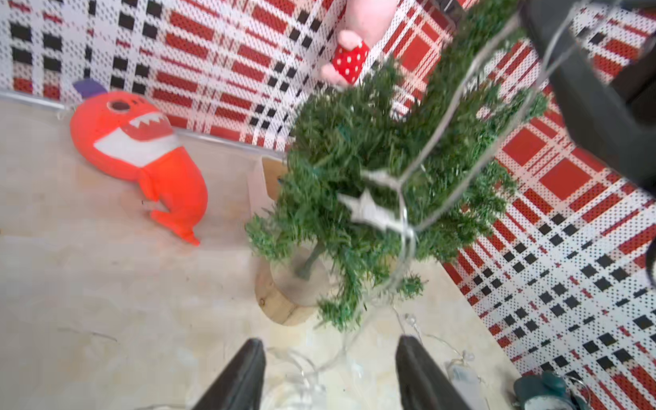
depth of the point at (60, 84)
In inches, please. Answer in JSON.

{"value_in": 17.0}

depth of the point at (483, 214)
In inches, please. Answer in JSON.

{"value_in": 17.9}

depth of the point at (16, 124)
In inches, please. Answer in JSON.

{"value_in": 13.8}

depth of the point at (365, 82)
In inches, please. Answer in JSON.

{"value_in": 9.7}

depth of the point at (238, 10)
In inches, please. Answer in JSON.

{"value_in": 18.2}

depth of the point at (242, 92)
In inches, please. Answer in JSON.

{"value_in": 22.6}

